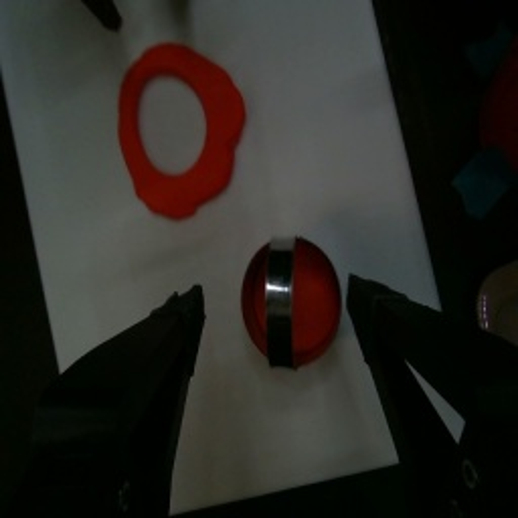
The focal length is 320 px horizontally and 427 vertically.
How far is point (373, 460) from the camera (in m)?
0.198
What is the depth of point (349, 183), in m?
0.197
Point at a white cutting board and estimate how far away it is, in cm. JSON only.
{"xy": [320, 156], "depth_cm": 20.0}
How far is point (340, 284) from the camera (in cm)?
19.9
